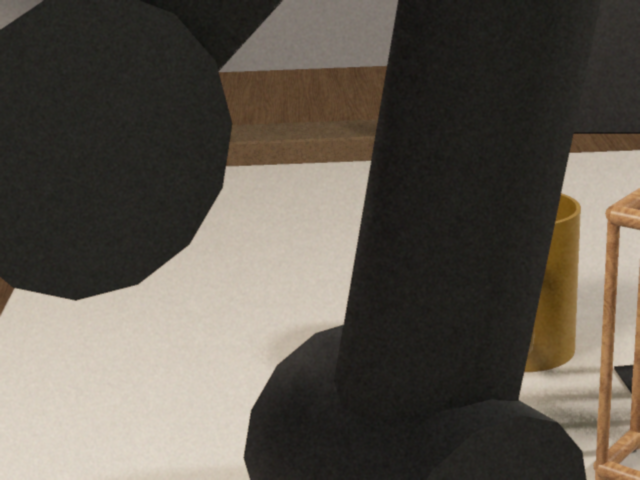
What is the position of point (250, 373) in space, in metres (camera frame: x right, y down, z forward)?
(-0.051, 0.098, 0.943)

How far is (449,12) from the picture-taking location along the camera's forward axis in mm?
400

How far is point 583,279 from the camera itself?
1.084 meters

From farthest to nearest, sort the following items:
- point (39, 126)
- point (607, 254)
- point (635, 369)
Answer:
point (635, 369) > point (607, 254) > point (39, 126)

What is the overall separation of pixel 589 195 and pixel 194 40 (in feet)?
3.189

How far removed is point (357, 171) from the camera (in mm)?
1378

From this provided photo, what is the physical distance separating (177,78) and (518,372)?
0.162 metres

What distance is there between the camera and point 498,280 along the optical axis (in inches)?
16.45

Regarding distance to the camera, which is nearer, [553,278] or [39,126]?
[39,126]

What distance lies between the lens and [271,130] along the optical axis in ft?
7.496

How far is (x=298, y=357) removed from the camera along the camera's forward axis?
18.75 inches

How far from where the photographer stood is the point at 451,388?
42.4 cm

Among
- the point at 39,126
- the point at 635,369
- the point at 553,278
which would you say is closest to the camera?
the point at 39,126

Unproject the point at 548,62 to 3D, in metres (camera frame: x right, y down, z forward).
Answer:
(0.071, -0.056, 0.402)

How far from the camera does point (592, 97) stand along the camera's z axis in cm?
188.4

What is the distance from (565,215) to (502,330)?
538mm

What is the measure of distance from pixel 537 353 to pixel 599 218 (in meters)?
0.330

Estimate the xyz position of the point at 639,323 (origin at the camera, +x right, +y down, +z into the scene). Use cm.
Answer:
(19.6, 5.1, 78.9)

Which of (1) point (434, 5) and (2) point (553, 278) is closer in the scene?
(1) point (434, 5)

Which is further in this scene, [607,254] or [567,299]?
[567,299]

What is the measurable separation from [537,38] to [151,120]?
125 millimetres

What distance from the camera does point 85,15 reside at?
0.337 meters
